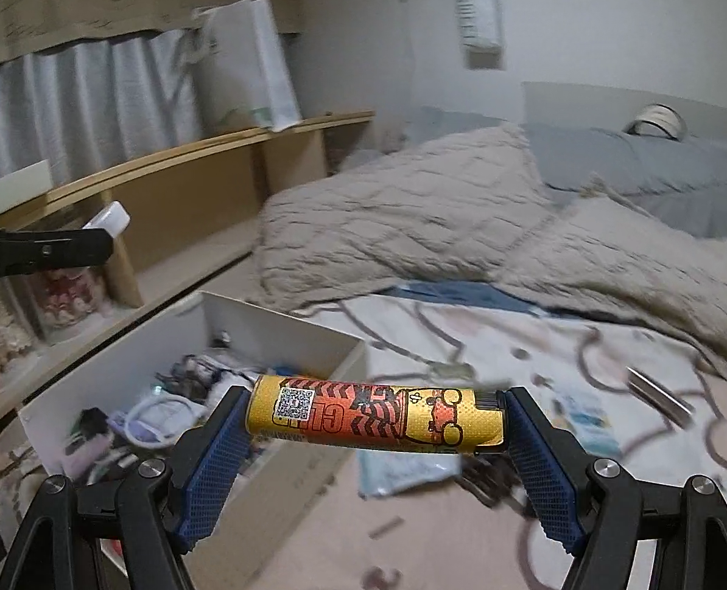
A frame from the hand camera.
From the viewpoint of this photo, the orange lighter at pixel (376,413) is 4 inches away.
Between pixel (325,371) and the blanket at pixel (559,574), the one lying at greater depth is pixel (325,371).
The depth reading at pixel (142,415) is 13 inches.
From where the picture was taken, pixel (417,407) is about 4 inches away.
